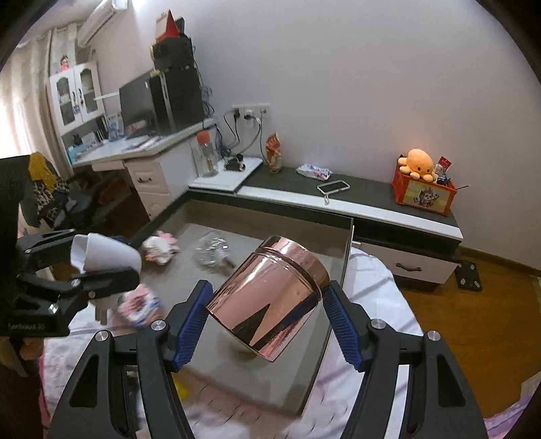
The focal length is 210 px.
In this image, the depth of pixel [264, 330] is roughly 8.6 centimetres.
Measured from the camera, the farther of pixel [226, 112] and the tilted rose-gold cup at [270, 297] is pixel [226, 112].
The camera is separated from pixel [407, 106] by 72.4 centimetres.
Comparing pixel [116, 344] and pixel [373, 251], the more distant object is pixel [373, 251].
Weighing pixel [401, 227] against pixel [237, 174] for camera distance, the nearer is pixel [401, 227].
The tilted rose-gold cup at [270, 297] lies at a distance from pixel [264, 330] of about 1.5 centimetres.
